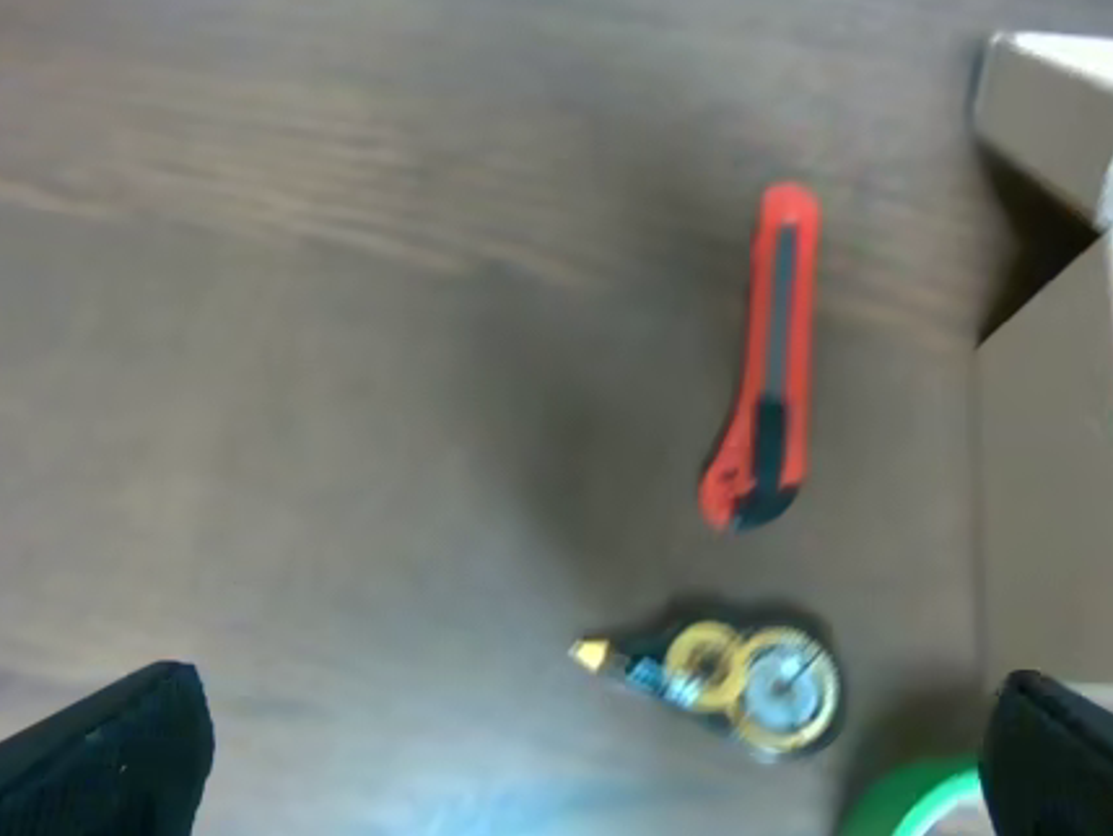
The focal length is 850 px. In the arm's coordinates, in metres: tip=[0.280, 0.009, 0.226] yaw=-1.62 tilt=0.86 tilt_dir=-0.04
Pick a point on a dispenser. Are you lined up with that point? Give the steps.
Dispenser: at (727, 681)
Going straight down, the gripper lands at: (584, 756)
Offset right in the image ≈ 0.053 m
Offset up in the image ≈ 0.027 m
Image right, in the arm's axes = (cos(yaw), sin(yaw)) = (cos(-1.62), sin(-1.62)) = (-0.049, -0.999)
Image up, in the arm's axes = (-sin(yaw), cos(yaw)) = (0.999, -0.049)
Move = offset right × image right + offset up × image up = 0.053 × (-0.049, -0.999) + 0.027 × (0.999, -0.049) = (0.024, -0.054) m
Goal = tip + move = (0.280, 0.009) + (0.024, -0.054) = (0.304, -0.045) m
Distance to move = √(0.024² + (-0.054)²) = 0.059 m
Lined up (within 0.02 m)? 0.059 ≥ 0.02, so no
